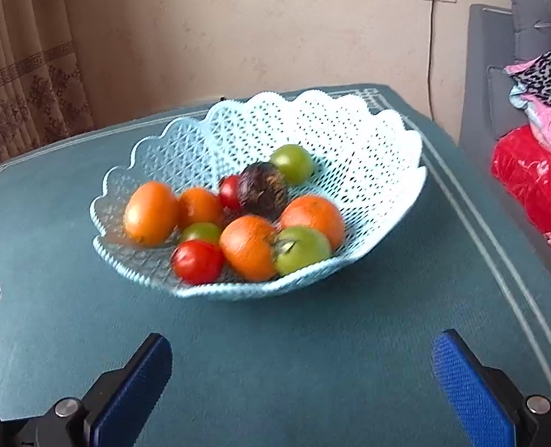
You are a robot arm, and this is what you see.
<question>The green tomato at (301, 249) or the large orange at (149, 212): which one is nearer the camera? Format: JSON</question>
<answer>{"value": "green tomato"}</answer>
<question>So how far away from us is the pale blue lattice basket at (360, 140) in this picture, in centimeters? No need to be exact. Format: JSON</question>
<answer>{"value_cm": 25}</answer>
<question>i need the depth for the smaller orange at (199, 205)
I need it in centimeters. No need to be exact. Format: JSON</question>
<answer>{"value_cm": 22}</answer>
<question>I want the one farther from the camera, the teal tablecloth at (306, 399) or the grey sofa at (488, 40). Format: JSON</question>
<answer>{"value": "grey sofa"}</answer>
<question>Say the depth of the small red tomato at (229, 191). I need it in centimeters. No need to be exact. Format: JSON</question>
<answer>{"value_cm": 24}</answer>
